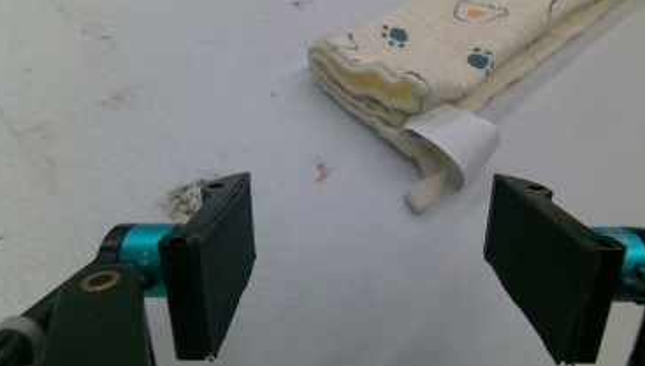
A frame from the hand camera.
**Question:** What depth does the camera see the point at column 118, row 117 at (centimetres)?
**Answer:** Approx. 18 cm.

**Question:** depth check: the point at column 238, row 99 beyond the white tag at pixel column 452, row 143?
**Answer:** Yes.

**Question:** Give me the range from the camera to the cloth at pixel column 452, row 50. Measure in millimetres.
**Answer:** Approx. 189 mm.

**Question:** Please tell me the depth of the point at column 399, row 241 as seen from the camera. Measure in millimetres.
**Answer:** Approx. 148 mm.

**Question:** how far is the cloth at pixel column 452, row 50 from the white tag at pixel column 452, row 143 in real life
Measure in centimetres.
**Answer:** Approx. 6 cm.

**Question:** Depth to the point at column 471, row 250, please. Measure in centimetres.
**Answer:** Approx. 15 cm.

